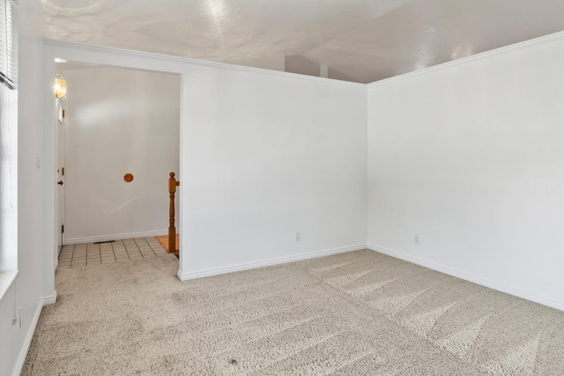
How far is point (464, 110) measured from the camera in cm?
346

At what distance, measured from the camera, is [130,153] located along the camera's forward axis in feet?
17.1

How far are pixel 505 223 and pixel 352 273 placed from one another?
1534mm

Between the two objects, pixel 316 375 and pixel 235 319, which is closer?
pixel 316 375

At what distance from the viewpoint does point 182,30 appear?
137 inches

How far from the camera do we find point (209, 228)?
11.7 feet

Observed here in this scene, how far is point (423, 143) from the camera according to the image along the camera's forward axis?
3.90 meters

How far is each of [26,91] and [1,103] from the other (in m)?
0.41

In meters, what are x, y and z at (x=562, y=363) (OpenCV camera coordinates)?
(1.70, 1.06, 2.12)

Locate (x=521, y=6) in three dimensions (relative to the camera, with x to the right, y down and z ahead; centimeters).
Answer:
(226, -171, 313)

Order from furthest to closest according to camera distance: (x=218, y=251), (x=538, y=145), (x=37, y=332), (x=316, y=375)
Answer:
1. (x=218, y=251)
2. (x=538, y=145)
3. (x=37, y=332)
4. (x=316, y=375)

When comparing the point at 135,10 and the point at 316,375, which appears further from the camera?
the point at 135,10

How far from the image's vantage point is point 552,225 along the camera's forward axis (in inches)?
114

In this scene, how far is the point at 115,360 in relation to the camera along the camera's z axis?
2077 millimetres

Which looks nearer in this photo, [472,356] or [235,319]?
[472,356]

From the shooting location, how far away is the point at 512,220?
315 cm

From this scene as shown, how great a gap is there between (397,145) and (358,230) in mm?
1247

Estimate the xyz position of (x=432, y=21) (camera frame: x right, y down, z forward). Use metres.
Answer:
(1.58, -1.77, 3.50)

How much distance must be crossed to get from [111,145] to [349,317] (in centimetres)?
428

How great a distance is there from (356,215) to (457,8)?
2.60 m

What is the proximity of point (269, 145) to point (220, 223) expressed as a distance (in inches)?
41.1

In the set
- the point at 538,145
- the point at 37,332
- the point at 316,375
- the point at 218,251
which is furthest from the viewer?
the point at 218,251

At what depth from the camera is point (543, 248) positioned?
296cm
